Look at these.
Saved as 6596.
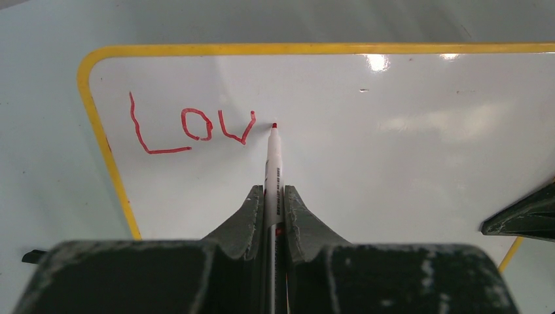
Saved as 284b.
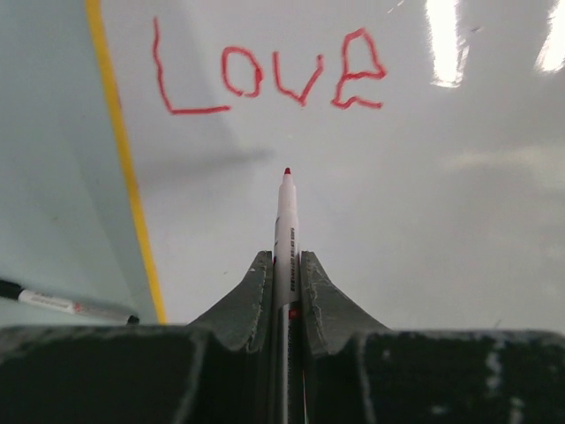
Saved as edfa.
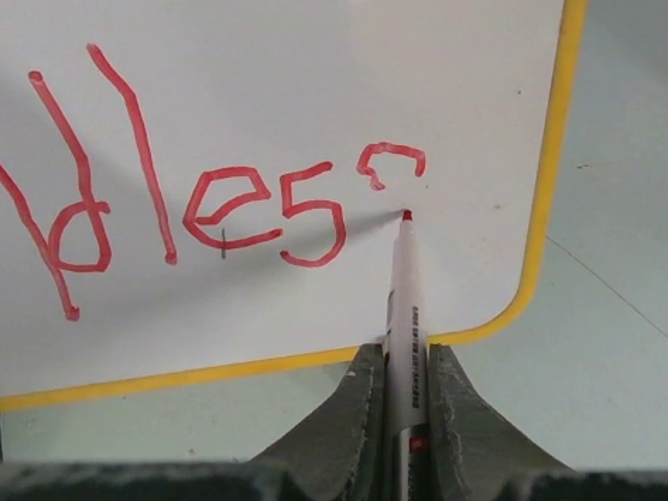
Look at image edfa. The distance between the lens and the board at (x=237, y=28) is 15.5 cm.
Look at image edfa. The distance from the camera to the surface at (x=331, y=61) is 16.1 cm.
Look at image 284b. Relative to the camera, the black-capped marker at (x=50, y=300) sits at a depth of 32.7 cm.
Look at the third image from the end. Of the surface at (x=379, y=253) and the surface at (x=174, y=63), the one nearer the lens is the surface at (x=379, y=253).
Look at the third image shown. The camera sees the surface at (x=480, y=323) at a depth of 21.9 cm.
